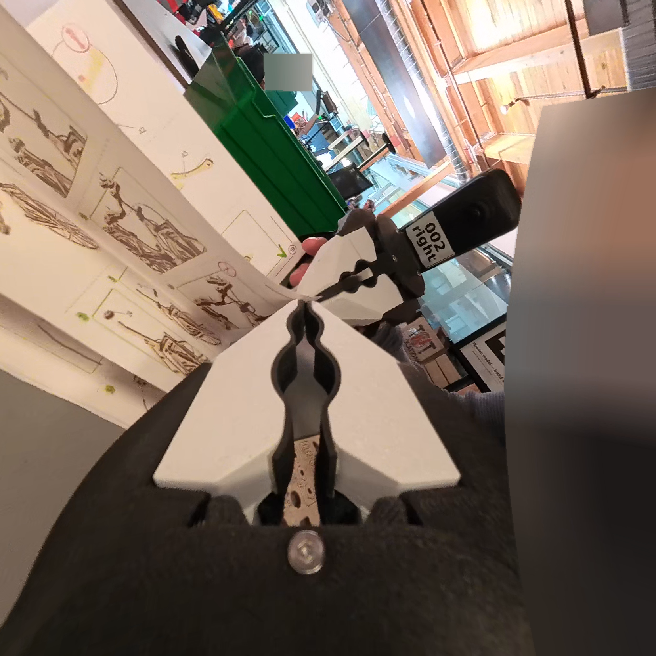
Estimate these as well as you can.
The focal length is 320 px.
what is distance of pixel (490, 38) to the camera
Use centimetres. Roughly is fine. roughly 445 cm
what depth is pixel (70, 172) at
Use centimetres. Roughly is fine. roughly 12 cm
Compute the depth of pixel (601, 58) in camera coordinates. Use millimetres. roughly 3213 mm
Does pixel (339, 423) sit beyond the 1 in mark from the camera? yes
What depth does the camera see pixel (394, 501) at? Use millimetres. roughly 61 mm
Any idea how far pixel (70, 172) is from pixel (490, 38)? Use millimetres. roughly 6158 mm
